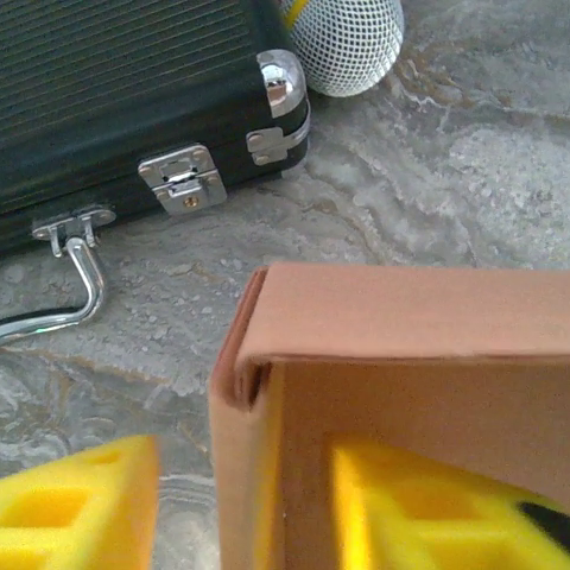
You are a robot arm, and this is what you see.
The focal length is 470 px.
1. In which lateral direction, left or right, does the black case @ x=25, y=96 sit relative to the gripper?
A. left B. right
A. left
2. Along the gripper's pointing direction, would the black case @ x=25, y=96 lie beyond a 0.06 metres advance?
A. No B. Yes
B. Yes
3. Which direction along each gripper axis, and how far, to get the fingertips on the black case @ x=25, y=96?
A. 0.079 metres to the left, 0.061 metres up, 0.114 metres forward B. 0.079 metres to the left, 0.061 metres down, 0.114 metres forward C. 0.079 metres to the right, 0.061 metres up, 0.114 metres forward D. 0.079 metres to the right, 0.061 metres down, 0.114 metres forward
A. 0.079 metres to the left, 0.061 metres up, 0.114 metres forward
